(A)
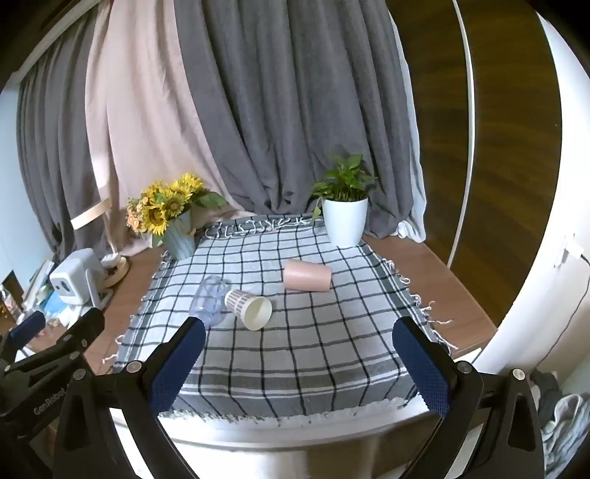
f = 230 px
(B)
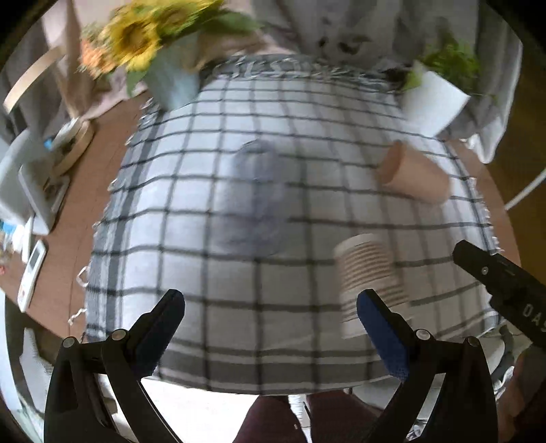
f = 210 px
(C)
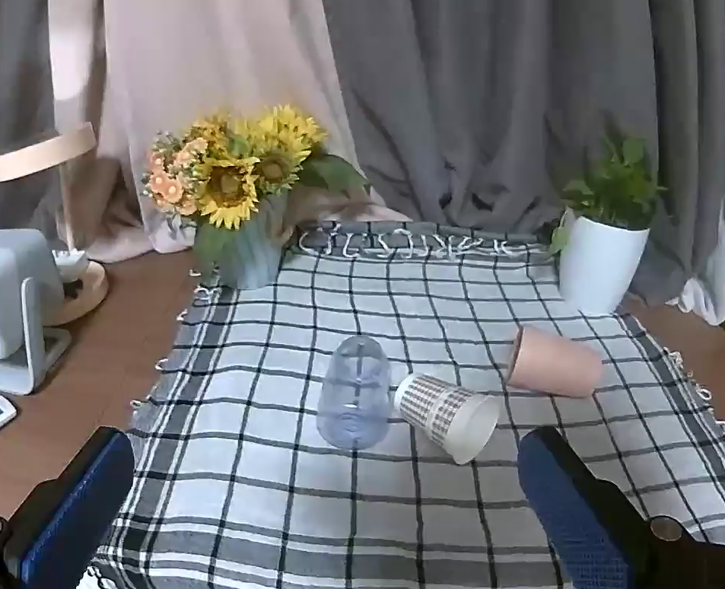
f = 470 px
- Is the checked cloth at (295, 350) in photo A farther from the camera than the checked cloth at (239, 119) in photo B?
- Yep
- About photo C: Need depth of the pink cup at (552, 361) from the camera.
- 0.496 m
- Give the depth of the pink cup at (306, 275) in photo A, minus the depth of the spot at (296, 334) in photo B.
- 0.308 m
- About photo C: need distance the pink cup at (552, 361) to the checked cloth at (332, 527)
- 0.299 m
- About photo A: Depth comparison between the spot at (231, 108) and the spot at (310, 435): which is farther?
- The spot at (231, 108)
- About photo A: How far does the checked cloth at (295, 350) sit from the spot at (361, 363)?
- 0.125 m
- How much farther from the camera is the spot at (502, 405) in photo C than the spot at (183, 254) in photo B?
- 0.283 m
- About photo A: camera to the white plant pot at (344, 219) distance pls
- 0.635 m
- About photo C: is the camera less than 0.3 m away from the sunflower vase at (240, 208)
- Nope
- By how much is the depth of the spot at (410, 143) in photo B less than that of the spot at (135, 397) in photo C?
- 0.184 m
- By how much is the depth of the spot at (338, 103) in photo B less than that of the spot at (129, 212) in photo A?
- 0.177 m
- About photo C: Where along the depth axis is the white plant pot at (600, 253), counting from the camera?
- 0.620 m
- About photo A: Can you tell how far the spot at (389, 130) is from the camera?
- 0.552 m
